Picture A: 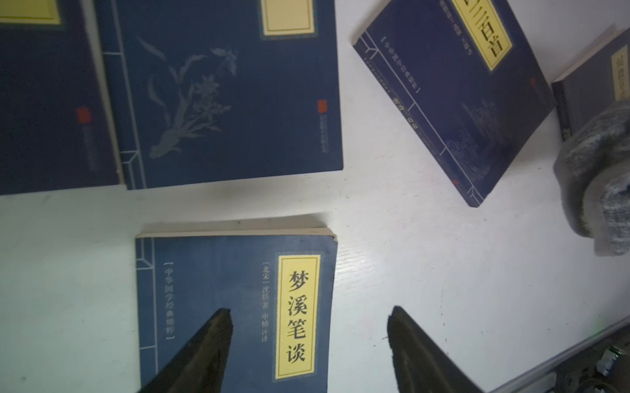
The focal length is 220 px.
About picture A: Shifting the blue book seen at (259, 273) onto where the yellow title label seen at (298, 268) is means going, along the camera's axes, 3 centimeters right, 0 centimeters up and 1 centimeter forward.
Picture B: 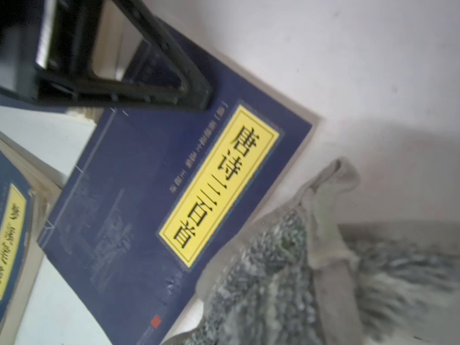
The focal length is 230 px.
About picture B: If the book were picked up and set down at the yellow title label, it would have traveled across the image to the right.
